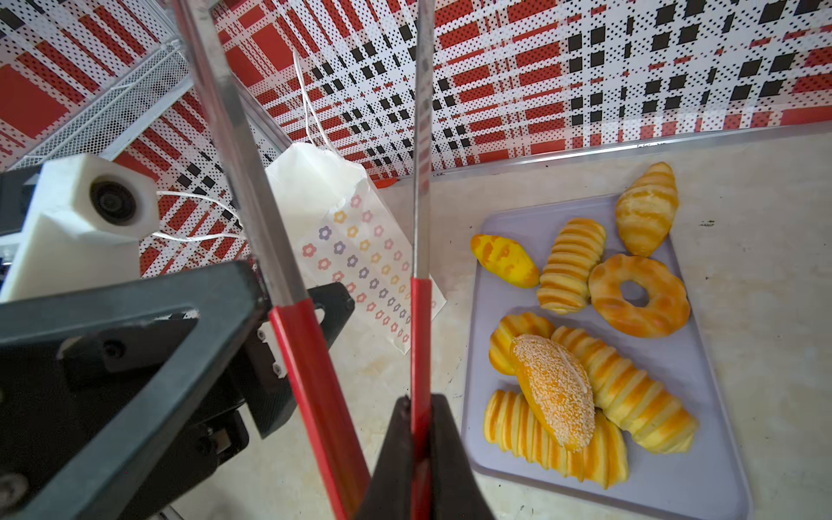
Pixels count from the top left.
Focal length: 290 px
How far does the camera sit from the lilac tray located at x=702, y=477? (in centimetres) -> Looks like 27.4 centimetres.
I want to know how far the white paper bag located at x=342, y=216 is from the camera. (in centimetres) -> Depth: 31.1 centimetres.
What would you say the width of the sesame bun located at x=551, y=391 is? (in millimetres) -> 62 millimetres, roughly.
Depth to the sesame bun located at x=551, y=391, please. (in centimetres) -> 28.2 centimetres, roughly.
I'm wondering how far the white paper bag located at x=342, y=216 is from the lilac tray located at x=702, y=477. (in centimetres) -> Somewhere around 42.2 centimetres.
